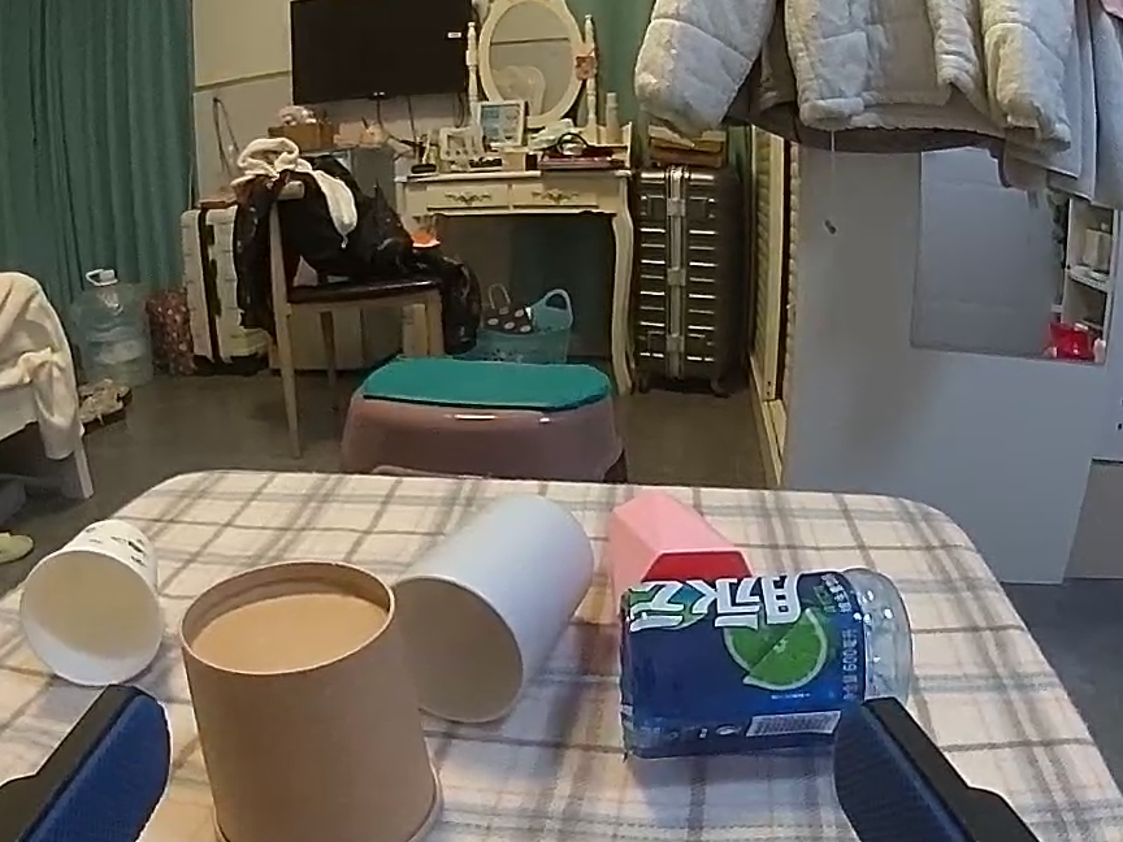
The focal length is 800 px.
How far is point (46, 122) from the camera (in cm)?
322.5
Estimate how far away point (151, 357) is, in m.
2.970
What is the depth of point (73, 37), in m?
3.058
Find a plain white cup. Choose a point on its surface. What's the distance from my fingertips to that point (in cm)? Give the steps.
Where the fingertips would meet: pixel (513, 685), depth ≈ 12.9 cm
Plain white cup: pixel (494, 591), depth ≈ 31.1 cm
Forward = object depth - fingertip depth = 31.1 - 12.9 = 18.2 cm
Right of the fingertips ≈ -0.6 cm
Down from the fingertips ≈ 1.3 cm
Distance = √(forward² + right² + down²) = √(18.2² + (-0.6)² + 1.3²) = 18.3 cm
